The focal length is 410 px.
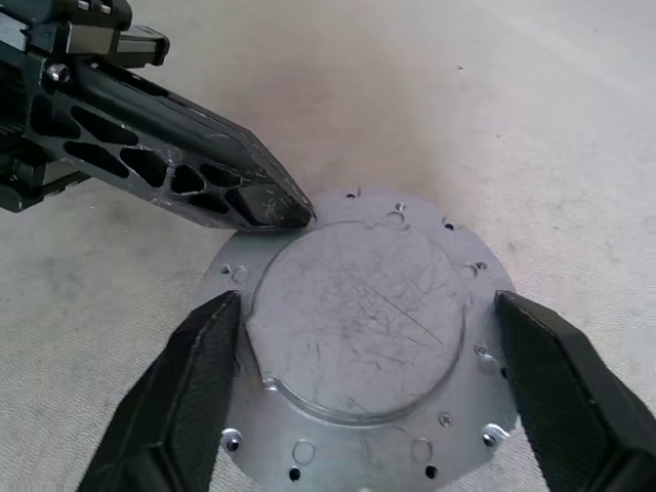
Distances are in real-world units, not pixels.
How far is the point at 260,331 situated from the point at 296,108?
0.481 ft

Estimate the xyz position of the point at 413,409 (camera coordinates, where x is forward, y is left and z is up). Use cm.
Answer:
(8.8, -2.0, -3.6)

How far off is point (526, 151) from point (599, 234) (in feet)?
0.168

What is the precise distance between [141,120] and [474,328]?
9.6 cm

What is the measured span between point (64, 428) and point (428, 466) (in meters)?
0.116

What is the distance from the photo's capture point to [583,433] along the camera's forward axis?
6.4 cm

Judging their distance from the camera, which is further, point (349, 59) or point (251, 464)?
point (349, 59)

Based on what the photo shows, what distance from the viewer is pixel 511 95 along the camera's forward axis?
21.4cm

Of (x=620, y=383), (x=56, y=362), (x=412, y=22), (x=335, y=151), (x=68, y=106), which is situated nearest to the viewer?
(x=620, y=383)

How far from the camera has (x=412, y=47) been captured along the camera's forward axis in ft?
0.784

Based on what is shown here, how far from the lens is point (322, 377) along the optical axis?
8.9cm

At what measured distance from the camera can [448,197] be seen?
17.6 centimetres

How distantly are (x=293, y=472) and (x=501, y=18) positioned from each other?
277 millimetres

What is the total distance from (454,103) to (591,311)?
0.123 meters

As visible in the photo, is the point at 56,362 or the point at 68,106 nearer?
the point at 68,106

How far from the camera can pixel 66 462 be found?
0.123 meters

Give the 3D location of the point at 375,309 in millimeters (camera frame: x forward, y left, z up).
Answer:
(99, -12, -16)

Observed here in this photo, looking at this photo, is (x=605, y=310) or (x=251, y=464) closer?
(x=251, y=464)

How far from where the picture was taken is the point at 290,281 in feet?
0.335

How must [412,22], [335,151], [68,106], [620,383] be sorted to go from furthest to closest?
[412,22] → [335,151] → [68,106] → [620,383]

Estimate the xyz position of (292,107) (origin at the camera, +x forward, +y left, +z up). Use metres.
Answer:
(0.211, 0.017, 0.072)

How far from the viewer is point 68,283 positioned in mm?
157

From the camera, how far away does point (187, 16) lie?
0.835 feet
